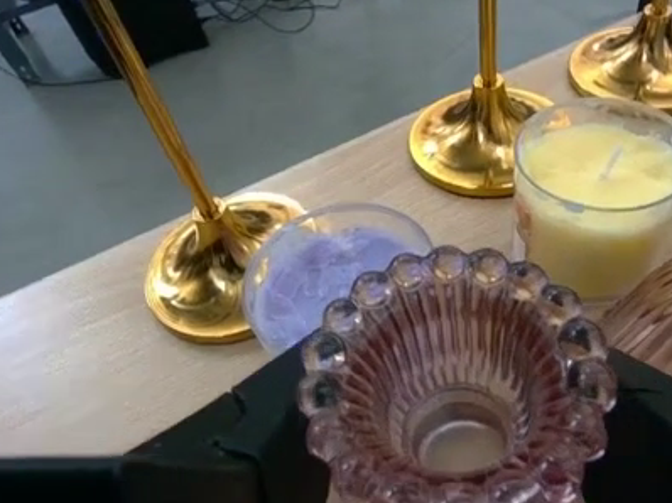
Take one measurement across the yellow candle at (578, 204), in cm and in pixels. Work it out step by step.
Physical span ≈ 4.3 cm
Edges: (517, 185), (662, 231)
Apparent span = √((662 − 517)² + (231 − 185)²) = 152 px
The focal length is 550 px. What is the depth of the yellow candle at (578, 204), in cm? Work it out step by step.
Depth = focal length × physical span ÷ apparent span = 550 × 4.3 ÷ 152 = 15.6 cm
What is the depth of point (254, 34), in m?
2.479
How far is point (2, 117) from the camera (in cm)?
229.5
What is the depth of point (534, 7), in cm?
232.2
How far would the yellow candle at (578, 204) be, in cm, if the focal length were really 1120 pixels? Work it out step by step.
Depth = focal length × physical span ÷ apparent span = 1120 × 4.3 ÷ 152 = 31.7 cm
